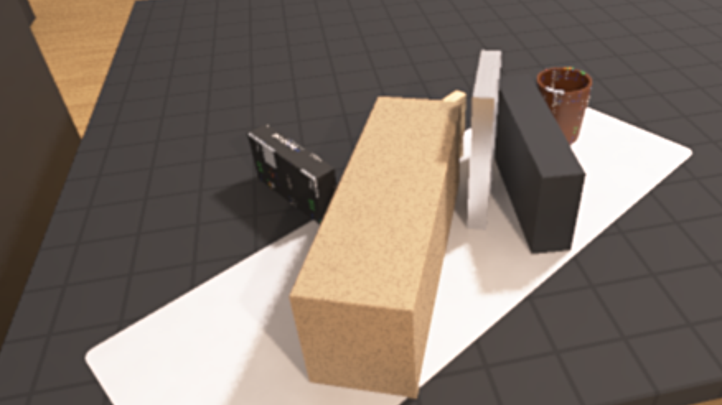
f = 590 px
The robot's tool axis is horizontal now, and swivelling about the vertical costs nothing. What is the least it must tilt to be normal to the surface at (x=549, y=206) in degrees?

0

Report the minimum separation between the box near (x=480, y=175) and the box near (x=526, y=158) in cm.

0.9

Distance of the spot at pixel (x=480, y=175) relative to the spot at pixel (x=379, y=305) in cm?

19.0

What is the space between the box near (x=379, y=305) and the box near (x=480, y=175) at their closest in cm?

1.5

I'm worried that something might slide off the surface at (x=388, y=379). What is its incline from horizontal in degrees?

90

